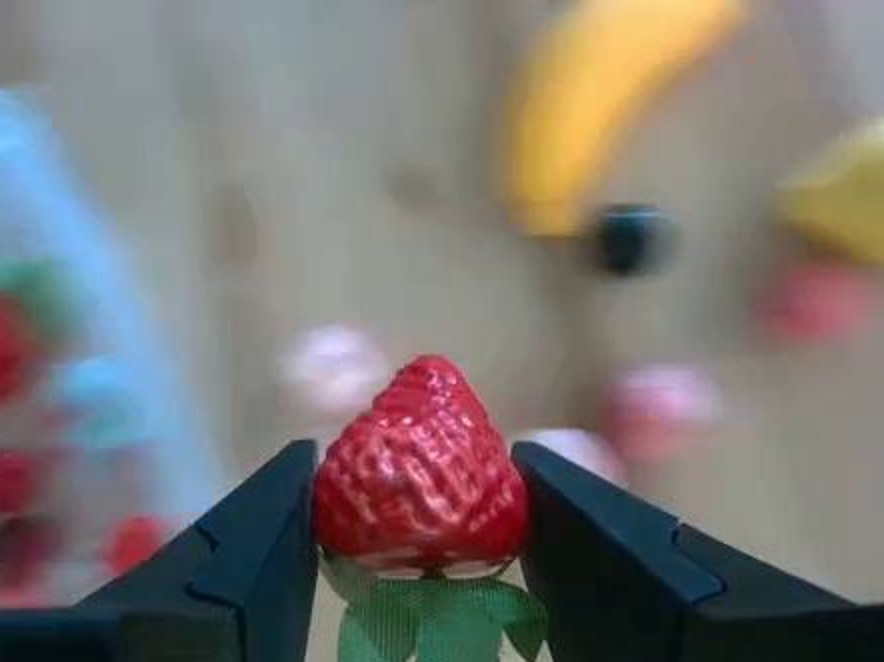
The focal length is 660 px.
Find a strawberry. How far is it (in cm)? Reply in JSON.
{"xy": [419, 483], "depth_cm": 8.5}
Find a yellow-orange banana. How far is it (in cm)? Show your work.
Location: (619, 43)
Endpoints: (540, 42), (633, 115)
Size in the image = sqrt((633 - 540)**2 + (115 - 42)**2) = 118 px
Actual size ~ 3.7 cm
Distance = focal length * actual size / size in the image = 660 * 3.7 / 118 = 20.7 cm
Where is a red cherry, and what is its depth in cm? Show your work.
Location: (1, 471)
Endpoints: (2, 449), (2, 513)
Size in the image = 513 - 449 = 64 px
Actual size ~ 2.3 cm
Distance = focal length * actual size / size in the image = 660 * 2.3 / 64 = 23.7 cm
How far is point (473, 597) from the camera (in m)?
0.090
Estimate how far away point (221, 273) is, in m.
0.239
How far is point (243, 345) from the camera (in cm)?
23.6
